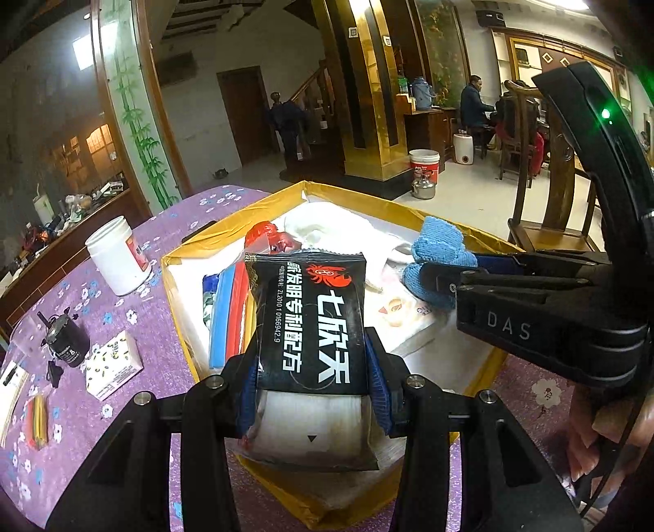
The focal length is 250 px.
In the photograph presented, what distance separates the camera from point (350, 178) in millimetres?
2218

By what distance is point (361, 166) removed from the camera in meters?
2.058

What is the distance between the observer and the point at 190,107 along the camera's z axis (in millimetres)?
3363

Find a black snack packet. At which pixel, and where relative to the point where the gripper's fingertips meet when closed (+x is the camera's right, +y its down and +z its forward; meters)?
(311, 315), offset (-0.001, -0.014, -0.023)

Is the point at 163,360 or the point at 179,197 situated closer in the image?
the point at 163,360

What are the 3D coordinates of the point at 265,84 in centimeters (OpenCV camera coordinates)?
(-94.1, -358.0, 390.4)

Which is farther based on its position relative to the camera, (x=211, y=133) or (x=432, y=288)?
(x=211, y=133)

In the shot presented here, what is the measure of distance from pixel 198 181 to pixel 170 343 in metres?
4.528

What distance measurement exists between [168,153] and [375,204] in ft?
4.089

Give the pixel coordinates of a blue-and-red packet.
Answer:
(227, 311)

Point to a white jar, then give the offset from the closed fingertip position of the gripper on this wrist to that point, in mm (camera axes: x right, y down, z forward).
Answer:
(117, 256), offset (-294, -53, 163)

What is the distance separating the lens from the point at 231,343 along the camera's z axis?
159 mm

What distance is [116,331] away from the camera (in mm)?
247

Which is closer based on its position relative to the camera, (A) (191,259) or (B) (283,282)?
(B) (283,282)

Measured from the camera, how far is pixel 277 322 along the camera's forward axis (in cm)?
10.2

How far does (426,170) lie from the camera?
6.597 feet

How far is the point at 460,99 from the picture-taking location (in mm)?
2392

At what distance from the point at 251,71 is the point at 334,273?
541.7cm

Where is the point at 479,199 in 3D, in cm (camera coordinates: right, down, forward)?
(149.4, -62.5, 186.2)

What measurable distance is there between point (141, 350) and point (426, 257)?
0.942ft

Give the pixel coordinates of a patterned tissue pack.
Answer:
(113, 364)

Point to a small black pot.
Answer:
(68, 340)

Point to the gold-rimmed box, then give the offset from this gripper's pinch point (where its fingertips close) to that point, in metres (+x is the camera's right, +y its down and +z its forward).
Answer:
[352,201], offset (0.047, -0.117, 0.167)
